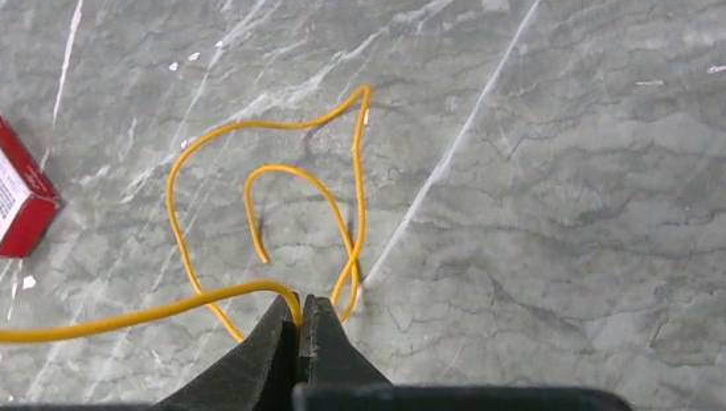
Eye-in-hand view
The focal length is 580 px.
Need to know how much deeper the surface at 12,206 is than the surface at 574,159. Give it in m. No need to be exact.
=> About 0.07 meters
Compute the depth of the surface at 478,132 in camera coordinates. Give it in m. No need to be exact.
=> About 0.18 meters
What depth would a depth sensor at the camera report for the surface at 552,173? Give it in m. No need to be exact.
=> About 0.17 meters
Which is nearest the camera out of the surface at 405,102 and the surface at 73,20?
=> The surface at 405,102
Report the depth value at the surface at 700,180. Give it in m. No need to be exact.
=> About 0.16 meters
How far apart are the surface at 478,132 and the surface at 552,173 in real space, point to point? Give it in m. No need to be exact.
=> About 0.03 meters
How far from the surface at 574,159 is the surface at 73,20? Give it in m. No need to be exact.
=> About 0.24 meters
